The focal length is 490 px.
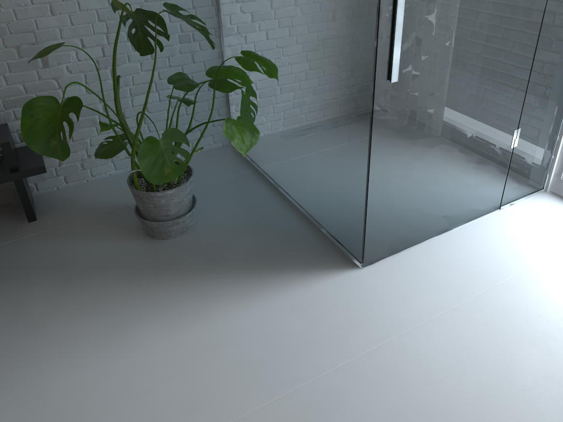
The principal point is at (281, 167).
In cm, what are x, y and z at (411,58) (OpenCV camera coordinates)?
(46, -38, 170)

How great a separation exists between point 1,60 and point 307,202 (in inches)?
64.0

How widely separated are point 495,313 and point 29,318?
1.79m

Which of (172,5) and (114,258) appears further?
(114,258)

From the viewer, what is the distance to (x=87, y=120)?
2650mm

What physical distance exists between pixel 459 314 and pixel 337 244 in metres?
0.60

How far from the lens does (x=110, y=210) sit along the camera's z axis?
2.54 m

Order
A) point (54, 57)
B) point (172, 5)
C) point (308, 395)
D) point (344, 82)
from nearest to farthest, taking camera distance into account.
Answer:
point (308, 395), point (344, 82), point (172, 5), point (54, 57)

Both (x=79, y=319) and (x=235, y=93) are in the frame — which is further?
(x=235, y=93)

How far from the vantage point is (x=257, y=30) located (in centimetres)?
238

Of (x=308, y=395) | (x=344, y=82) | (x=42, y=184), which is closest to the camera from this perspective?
(x=308, y=395)

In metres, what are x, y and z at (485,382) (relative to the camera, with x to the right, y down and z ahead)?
(0.67, 0.70, 1.59)

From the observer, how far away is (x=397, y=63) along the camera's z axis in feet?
5.45

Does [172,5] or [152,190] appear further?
[152,190]

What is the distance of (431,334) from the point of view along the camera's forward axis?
1.76 meters

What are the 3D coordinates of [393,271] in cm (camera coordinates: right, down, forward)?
(47, 44, 206)

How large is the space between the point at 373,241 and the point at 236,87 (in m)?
0.88

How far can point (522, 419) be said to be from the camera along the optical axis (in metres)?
1.47

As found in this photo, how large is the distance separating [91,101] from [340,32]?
151 centimetres

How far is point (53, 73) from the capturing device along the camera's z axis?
2467 mm

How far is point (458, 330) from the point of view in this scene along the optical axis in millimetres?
1774

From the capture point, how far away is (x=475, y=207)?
2.31m

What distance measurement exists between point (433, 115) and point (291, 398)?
3.75ft
